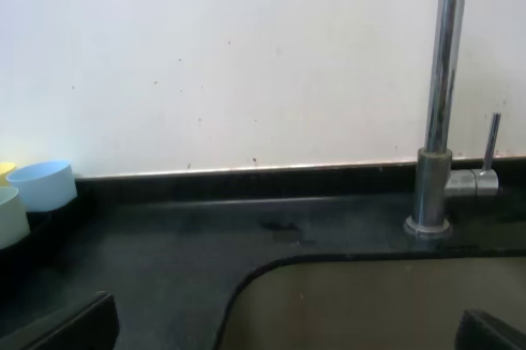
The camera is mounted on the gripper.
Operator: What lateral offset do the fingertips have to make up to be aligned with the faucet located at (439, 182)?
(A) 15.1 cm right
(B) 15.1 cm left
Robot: A
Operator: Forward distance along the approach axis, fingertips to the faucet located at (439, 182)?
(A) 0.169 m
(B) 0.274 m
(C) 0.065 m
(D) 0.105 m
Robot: B
